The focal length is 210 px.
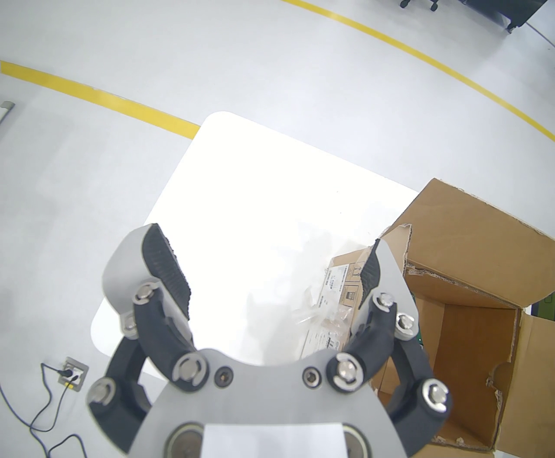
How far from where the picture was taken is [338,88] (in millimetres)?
1375

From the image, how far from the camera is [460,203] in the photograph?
239 mm

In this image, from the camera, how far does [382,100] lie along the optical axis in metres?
1.40

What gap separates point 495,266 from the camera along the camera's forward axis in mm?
278

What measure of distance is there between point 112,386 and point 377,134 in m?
1.62

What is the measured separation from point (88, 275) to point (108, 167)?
571 millimetres

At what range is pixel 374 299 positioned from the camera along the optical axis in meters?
0.08

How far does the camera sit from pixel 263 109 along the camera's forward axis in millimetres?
1271

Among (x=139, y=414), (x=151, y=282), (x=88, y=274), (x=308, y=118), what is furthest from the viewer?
(x=308, y=118)

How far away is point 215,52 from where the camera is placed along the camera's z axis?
4.338ft

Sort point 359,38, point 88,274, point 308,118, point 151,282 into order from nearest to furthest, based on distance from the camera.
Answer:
point 151,282, point 88,274, point 308,118, point 359,38

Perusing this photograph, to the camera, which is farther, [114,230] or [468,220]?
[114,230]

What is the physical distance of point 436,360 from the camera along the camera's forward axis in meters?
0.43

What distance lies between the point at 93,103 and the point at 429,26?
2.84 meters

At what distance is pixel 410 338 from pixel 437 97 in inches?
84.22

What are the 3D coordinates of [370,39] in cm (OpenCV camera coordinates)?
(79.5, -151.8, 152.9)

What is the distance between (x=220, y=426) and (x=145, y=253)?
68mm

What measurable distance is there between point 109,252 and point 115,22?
5.342ft

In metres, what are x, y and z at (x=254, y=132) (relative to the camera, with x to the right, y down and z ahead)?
(-0.038, -0.248, 0.515)

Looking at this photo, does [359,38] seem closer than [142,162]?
No

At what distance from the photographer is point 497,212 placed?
234 millimetres

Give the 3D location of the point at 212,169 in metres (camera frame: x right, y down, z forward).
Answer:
(-0.133, -0.143, 0.479)

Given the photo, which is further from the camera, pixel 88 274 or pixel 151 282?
pixel 88 274
